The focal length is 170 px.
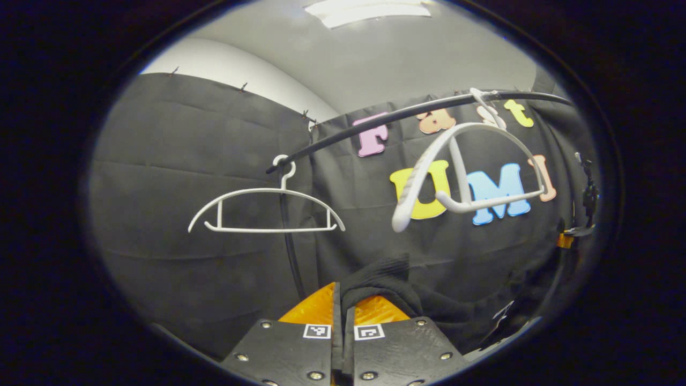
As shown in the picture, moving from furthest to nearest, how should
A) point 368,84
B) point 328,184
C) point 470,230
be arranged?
point 368,84 > point 328,184 > point 470,230

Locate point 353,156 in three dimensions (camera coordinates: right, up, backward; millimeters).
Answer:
(75, 279, -1081)

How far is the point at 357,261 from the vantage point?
33.41 inches

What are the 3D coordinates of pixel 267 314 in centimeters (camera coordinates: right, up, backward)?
(-37.3, -67.6, -58.6)

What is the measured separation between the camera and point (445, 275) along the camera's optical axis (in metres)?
0.606

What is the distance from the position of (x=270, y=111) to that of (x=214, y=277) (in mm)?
1178

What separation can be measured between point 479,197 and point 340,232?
2.528ft

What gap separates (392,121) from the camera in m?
0.254

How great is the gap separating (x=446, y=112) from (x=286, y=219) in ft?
3.700

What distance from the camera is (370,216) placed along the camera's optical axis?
0.901 m

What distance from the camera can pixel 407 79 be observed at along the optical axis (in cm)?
170.4

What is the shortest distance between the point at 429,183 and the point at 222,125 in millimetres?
1144

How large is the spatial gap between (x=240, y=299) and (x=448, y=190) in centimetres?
114.2

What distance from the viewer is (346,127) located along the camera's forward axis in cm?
117.2

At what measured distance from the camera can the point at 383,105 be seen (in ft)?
3.529

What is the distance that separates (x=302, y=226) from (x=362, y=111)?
101.2cm

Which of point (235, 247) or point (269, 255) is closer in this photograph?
point (235, 247)

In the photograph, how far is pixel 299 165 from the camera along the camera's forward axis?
3.616ft

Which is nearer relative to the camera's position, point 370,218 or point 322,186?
point 370,218

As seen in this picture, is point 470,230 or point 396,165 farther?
point 396,165

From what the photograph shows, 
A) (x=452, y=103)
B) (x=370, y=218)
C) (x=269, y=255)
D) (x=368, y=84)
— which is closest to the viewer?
(x=452, y=103)

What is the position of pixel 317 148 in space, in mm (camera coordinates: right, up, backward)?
(-53, 108, -341)

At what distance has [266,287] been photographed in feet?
2.157
